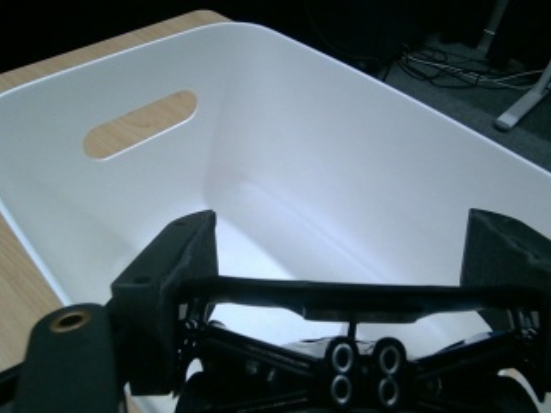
Work out how far the point at (326, 145) is from the camera's viewpoint. (in millimetres)
268 mm.
Find the distance between the point at (510, 391) and the point at (86, 119). (in millimetres)
239 mm.
Measure how much further back the point at (86, 119) is relative to the point at (510, 391). (in millimetres)
161 mm.
Need depth of the point at (302, 228) from the camera. (in millimetres)
325 mm.
For this image, determine the depth of the point at (185, 338). (in millimetres)
75 mm.
is the point at (102, 258) closer than 600 mm to the camera
Yes.
